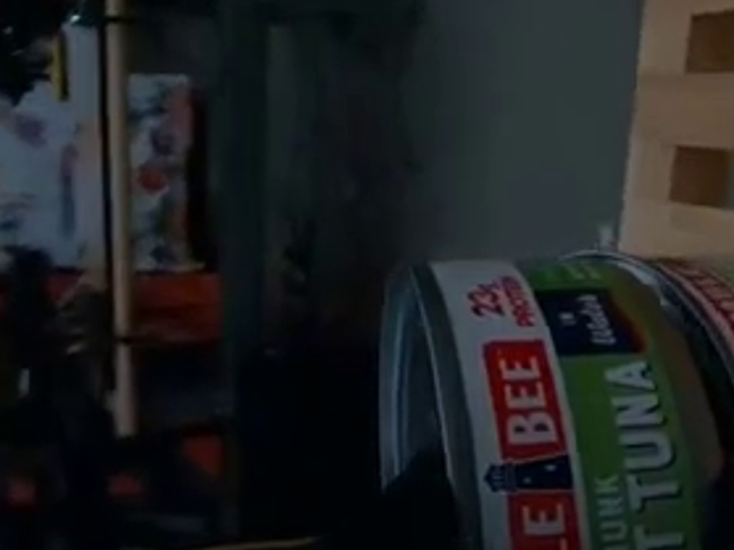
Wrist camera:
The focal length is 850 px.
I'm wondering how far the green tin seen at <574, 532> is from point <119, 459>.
252 cm
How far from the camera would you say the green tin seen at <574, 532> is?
9 cm
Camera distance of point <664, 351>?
10 cm
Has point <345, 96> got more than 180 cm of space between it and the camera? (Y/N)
Y
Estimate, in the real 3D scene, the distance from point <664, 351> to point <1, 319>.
277 cm
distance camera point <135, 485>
247 cm
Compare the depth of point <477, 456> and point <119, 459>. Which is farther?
point <119, 459>
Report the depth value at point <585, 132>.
153 cm
